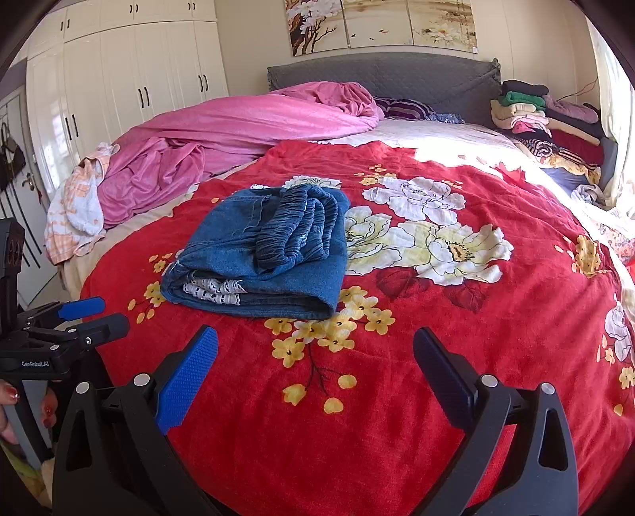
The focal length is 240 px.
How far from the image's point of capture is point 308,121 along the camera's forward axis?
2.631 ft

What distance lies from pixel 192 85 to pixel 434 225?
2.885 m

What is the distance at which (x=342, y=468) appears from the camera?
108 mm

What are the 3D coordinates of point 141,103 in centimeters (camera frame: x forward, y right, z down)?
(146.9, -162.3, -146.3)

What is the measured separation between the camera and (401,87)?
1.535m

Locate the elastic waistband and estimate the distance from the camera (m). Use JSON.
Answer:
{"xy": [290, 230], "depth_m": 0.209}

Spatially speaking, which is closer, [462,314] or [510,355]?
[510,355]

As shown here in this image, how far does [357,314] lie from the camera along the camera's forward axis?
199 millimetres

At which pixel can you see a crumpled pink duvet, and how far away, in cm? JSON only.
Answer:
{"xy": [246, 123], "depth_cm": 69.4}

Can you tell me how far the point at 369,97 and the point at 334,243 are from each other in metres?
1.239

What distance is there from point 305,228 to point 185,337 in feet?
0.521

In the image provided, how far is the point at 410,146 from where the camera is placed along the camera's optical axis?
67.0 cm

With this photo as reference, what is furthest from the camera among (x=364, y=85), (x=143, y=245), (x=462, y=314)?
(x=364, y=85)

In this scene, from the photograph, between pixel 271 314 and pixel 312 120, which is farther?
pixel 312 120

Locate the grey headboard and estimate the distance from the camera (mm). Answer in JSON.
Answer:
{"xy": [397, 72], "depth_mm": 1484}

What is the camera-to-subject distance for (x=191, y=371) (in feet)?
0.266

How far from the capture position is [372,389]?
0.148 meters

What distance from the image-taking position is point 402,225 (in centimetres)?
30.4

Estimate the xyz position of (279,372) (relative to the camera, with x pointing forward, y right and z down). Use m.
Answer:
(0.170, -0.027, 0.085)

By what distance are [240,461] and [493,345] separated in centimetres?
20.8
